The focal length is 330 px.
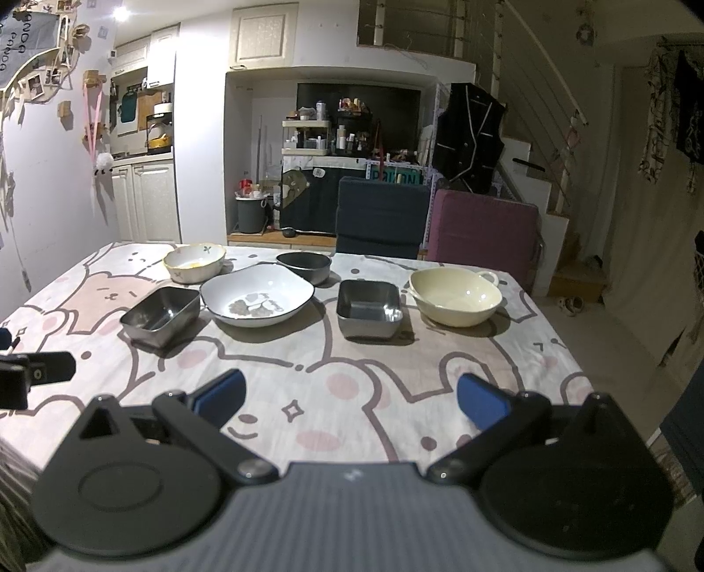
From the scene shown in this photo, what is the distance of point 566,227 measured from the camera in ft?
6.958

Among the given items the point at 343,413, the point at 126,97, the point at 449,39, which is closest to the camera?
the point at 343,413

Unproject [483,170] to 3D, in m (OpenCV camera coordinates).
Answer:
(0.871, -0.855, 1.957)

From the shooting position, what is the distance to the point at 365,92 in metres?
2.148

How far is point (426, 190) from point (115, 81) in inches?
119.58

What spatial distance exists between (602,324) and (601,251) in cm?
89.2

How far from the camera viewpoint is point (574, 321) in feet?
6.856

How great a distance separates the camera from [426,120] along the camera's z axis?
6.901 ft

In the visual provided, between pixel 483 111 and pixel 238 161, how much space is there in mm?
1821

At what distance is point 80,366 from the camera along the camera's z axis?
1.237 feet

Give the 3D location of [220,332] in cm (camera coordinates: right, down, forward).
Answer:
(-21.6, 5.6, 50.0)

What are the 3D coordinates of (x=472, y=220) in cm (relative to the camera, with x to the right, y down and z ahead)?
(75.0, -49.5, 193.9)

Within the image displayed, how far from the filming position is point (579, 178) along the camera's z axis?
2.173 m

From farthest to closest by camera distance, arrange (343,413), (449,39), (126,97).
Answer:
(126,97)
(449,39)
(343,413)

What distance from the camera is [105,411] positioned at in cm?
6.8

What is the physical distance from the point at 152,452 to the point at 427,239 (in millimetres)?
2253

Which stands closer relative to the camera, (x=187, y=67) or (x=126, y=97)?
(x=187, y=67)

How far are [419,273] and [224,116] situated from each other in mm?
2047

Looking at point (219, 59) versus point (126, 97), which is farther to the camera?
point (126, 97)

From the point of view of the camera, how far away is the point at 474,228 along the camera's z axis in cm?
196.5

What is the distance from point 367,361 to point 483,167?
1.954 meters

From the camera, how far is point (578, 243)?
2.535m

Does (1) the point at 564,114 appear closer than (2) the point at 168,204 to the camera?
Yes
